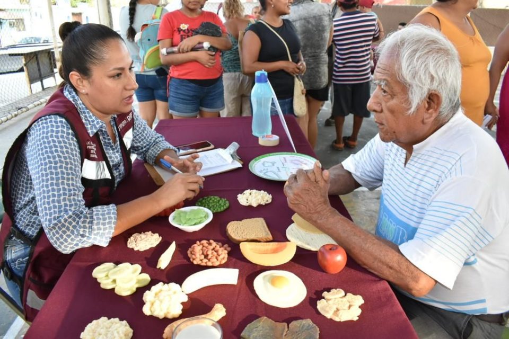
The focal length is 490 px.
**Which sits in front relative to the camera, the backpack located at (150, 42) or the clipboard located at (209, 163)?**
the clipboard

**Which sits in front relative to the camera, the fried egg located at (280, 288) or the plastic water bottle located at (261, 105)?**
the fried egg

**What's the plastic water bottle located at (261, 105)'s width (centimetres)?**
roughly 8 cm

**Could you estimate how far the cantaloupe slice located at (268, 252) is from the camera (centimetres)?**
roughly 123 cm

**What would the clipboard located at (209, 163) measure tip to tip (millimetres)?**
roughly 307 mm

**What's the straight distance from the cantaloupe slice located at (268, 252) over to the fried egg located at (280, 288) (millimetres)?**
roughly 146 mm

